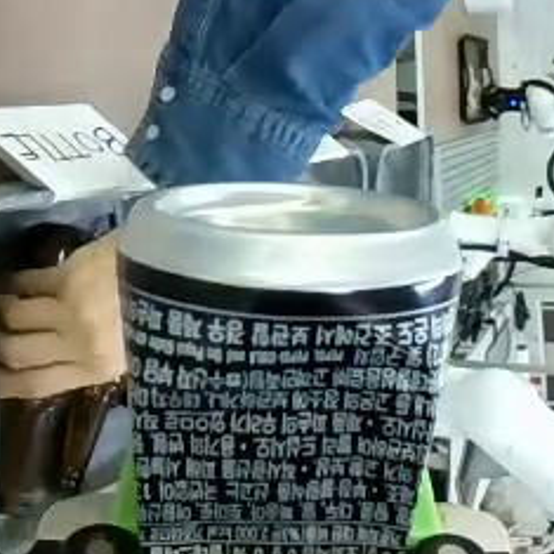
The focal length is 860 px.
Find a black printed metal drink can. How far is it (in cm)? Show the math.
Pixel: (286, 451)
Edges: (135, 459), (425, 459)
Span in the image = 425 - 135 = 290 px
Real span ~ 3.9 cm
Distance from the camera = focal length * real span / span in the image = 860 * 3.9 / 290 = 11.6 cm
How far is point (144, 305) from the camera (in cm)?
10.8
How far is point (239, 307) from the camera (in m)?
0.103
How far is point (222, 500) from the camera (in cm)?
11.2
